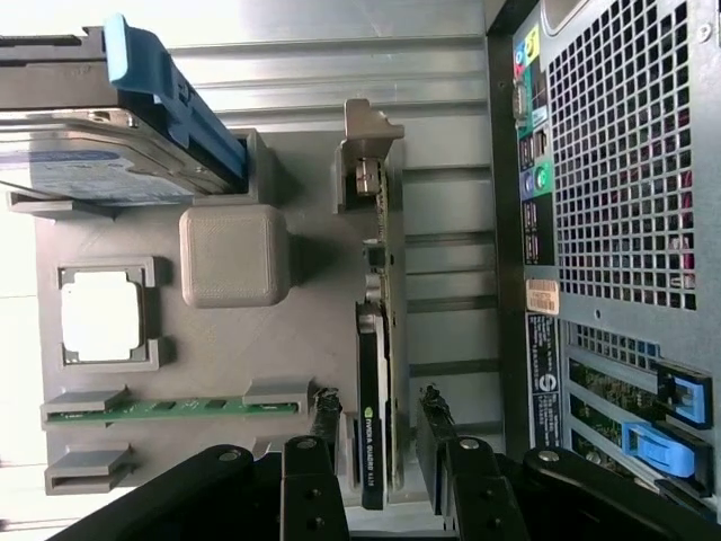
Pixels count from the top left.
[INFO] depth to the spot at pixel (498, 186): 25.5 cm
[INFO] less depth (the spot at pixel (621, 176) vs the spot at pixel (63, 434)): the spot at pixel (621, 176)
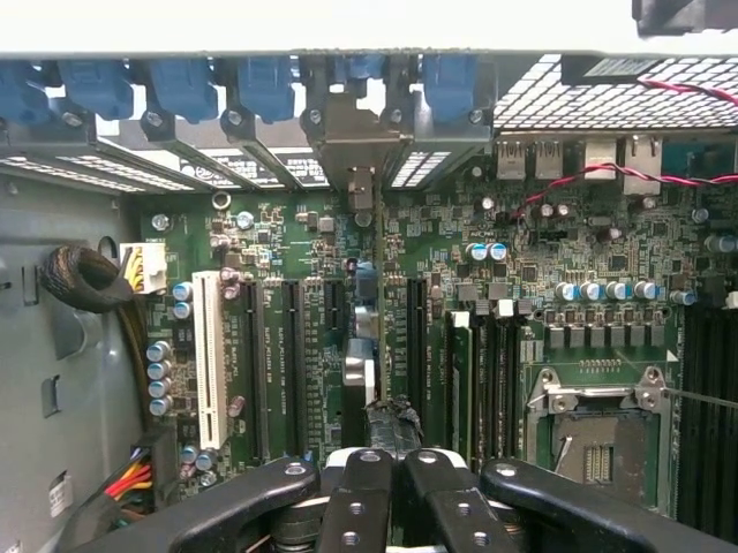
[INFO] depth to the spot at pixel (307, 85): 11.1 cm
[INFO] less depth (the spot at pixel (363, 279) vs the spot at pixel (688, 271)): the spot at pixel (363, 279)
